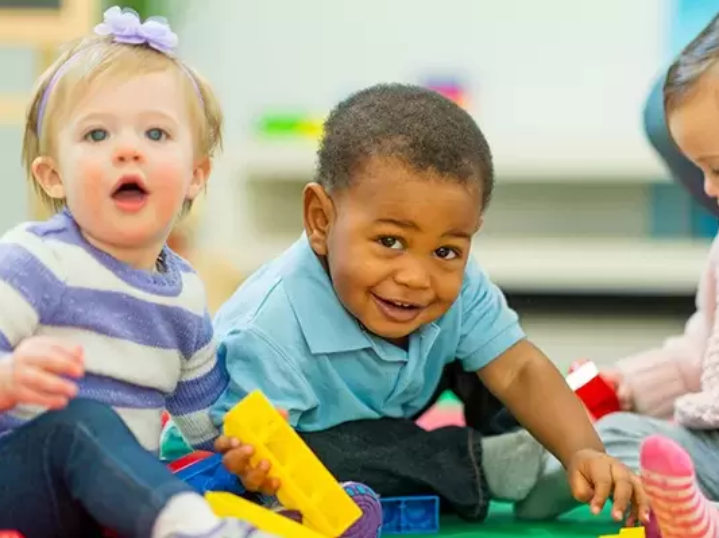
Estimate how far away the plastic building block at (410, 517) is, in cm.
235.6
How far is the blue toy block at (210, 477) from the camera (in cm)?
222.8
